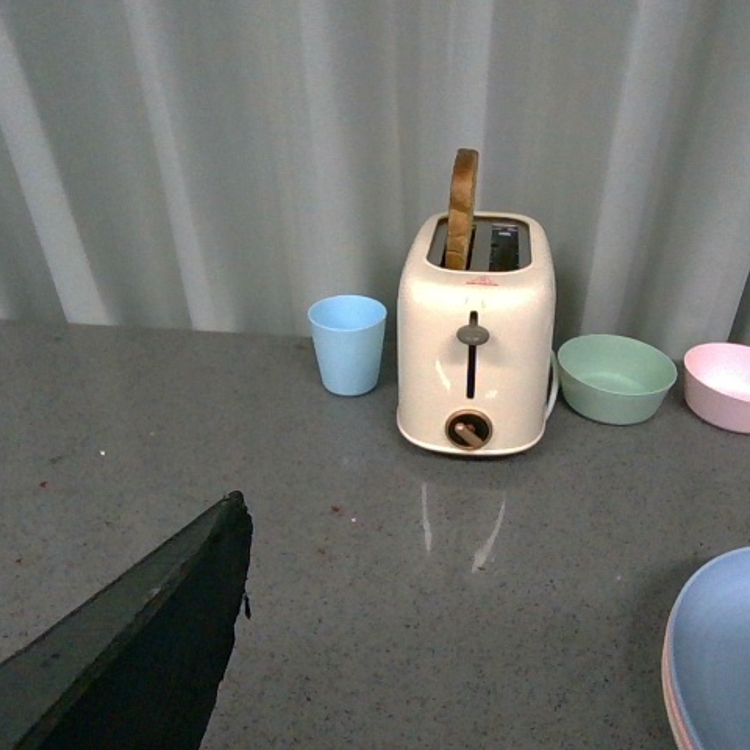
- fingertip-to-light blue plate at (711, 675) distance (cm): 34.9
